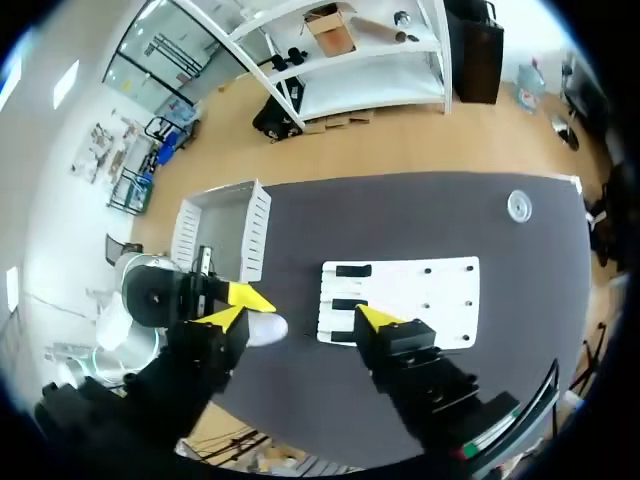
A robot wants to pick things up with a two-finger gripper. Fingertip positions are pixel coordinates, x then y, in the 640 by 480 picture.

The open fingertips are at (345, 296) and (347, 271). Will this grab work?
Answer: No

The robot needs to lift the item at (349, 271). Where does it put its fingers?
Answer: [[356, 261], [356, 283]]

